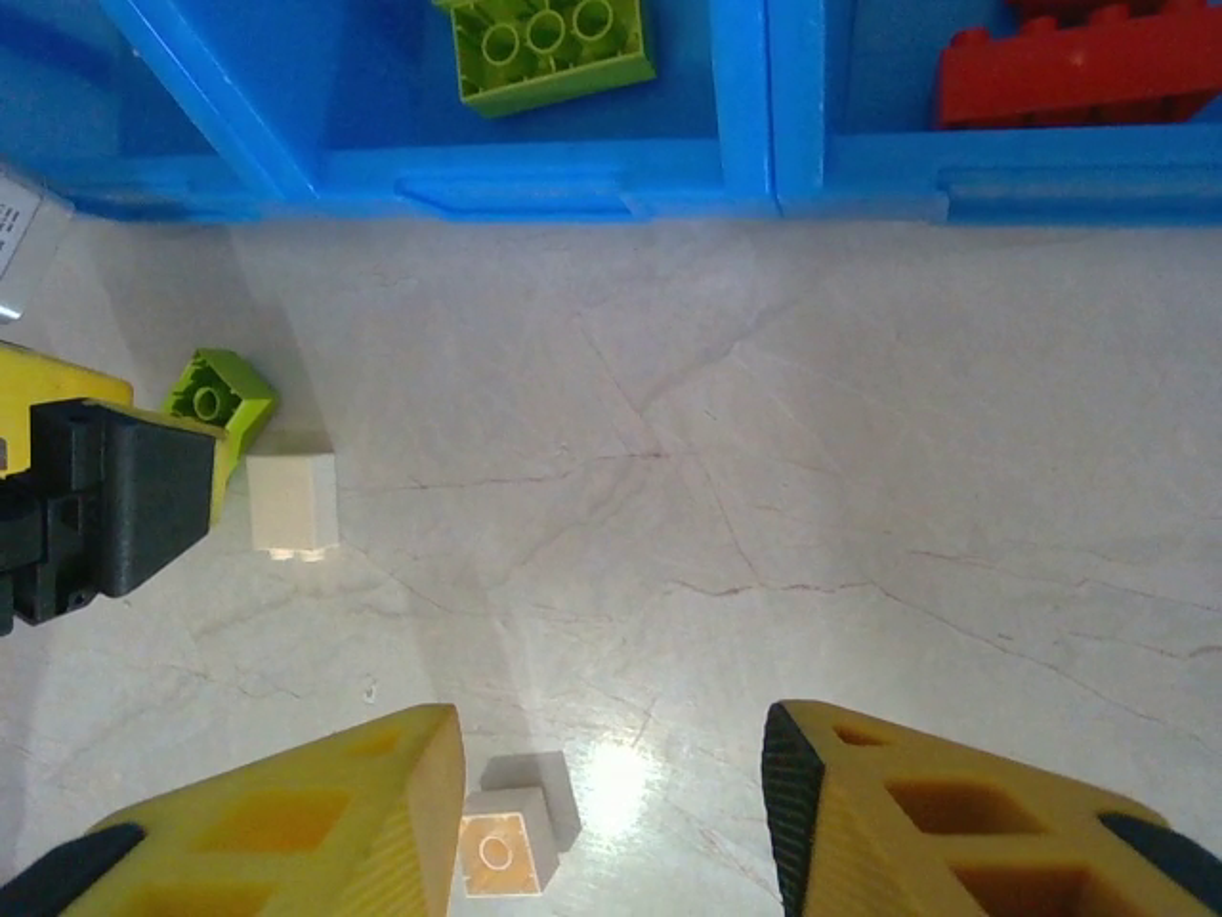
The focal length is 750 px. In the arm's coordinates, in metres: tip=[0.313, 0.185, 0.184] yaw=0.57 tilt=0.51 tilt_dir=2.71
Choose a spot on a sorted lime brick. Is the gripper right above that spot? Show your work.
Sorted lime brick: pixel (545, 48)
Where the gripper would land: (758, 545)
Gap right in the image ≈ -0.063 m
Gap up in the image ≈ 0.164 m
Image right, in the arm's axes = (cos(yaw), sin(yaw)) = (cos(0.57), sin(0.57)) = (0.842, 0.540)
Image up, in the arm's axes = (-sin(yaw), cos(yaw)) = (-0.540, 0.842)
Move = gap right * image right + gap up * image up = -0.063 * (0.842, 0.540) + 0.164 * (-0.540, 0.842) = (-0.142, 0.104) m
New position = tip + move = (0.313, 0.185) + (-0.142, 0.104) = (0.171, 0.289) m
Length of the move = sqrt((-0.142)^2 + 0.104^2) = 0.176 m
Lined up (within 0.02 m)? 0.176 >= 0.02, so no
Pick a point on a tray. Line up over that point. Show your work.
Tray: pixel (571, 180)
Where the gripper would land: (758, 545)
Gap right in the image ≈ -0.044 m
Gap up in the image ≈ 0.110 m
Image right, in the arm's axes = (cos(yaw), sin(yaw)) = (cos(0.57), sin(0.57)) = (0.842, 0.540)
Image up, in the arm's axes = (-sin(yaw), cos(yaw)) = (-0.540, 0.842)
Move = gap right * image right + gap up * image up = -0.044 * (0.842, 0.540) + 0.110 * (-0.540, 0.842) = (-0.096, 0.069) m
New position = tip + move = (0.313, 0.185) + (-0.096, 0.069) = (0.217, 0.254) m
Length of the move = sqrt((-0.096)^2 + 0.069^2) = 0.118 m
Already lined up (within 0.02 m)? 0.118 >= 0.02, so no
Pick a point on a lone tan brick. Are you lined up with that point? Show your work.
Lone tan brick: pixel (516, 831)
Where the gripper would land: (758, 545)
Gap right in the image ≈ -0.084 m
Gap up in the image ≈ -0.104 m
Image right, in the arm's axes = (cos(yaw), sin(yaw)) = (cos(0.57), sin(0.57)) = (0.842, 0.540)
Image up, in the arm's axes = (-sin(yaw), cos(yaw)) = (-0.540, 0.842)
Move = gap right * image right + gap up * image up = -0.084 * (0.842, 0.540) + (-0.104) * (-0.540, 0.842) = (-0.015, -0.133) m
New position = tip + move = (0.313, 0.185) + (-0.015, -0.133) = (0.298, 0.052) m
Length of the move = sqrt((-0.015)^2 + (-0.133)^2) = 0.134 m
Lined up (within 0.02 m)? 0.134 >= 0.02, so no
